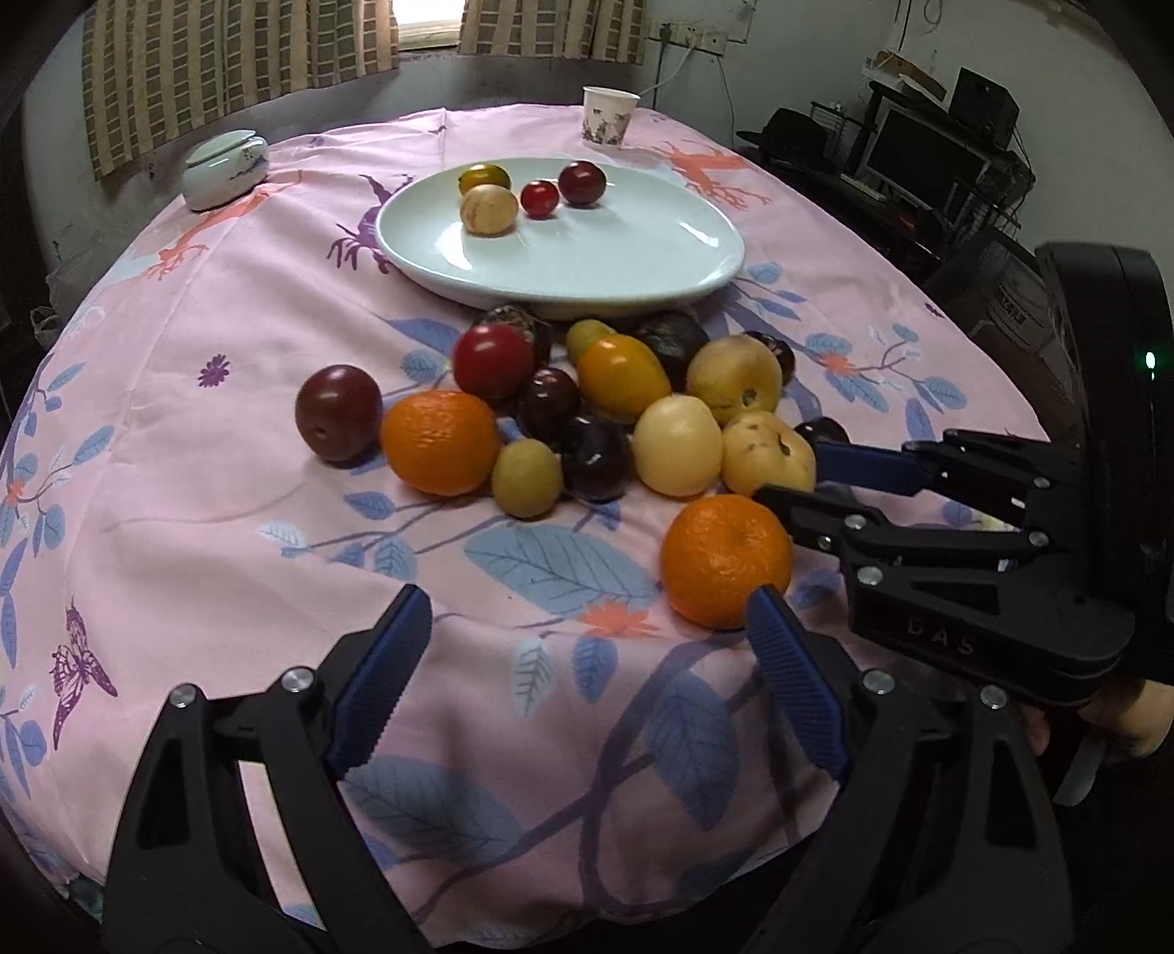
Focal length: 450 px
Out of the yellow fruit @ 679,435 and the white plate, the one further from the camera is the white plate.
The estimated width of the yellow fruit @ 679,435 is 1.4 in.
